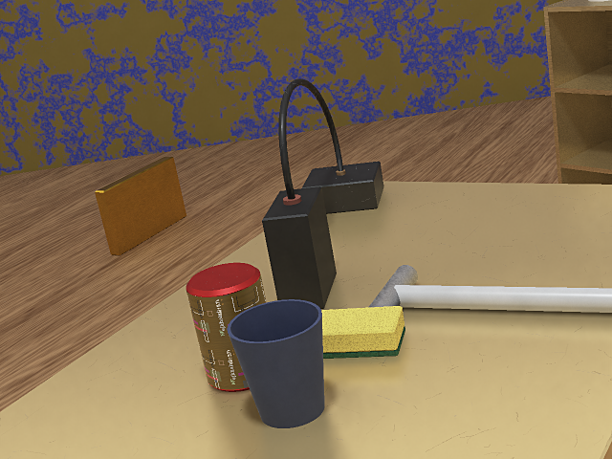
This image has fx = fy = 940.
Operator: Of the two, the sponge at [362, 332] and the cup at [282, 362], which one is farther back?
Robot: I'd go with the sponge.
Operator: What's nearer the camera in this picture, the point at [10, 168] or the hammer at [490, 296]?
Robot: That's the hammer at [490, 296].
Operator: Based on this photo, what's the distance between the cup at [282, 362] and the sponge at [362, 332]? [metres] Round it.
Robot: It's about 0.15 m.
Operator: Seen from the camera, which is farther off, the point at [500, 53] or the can at [216, 311]?
Robot: The point at [500, 53] is the farther one.
